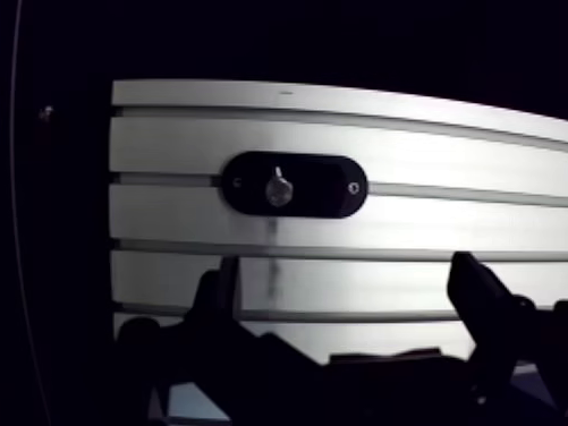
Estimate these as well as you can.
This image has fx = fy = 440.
What's the depth of the surface at (369, 323) in this frame? Answer in cm. Answer in JSON.
Answer:
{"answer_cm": 32.8}
What's the depth of the surface at (128, 271) in this frame? Answer in cm. Answer in JSON.
Answer:
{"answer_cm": 31.3}
What's the depth of the surface at (135, 136) in this frame? Answer in cm. Answer in JSON.
Answer:
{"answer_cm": 30.5}
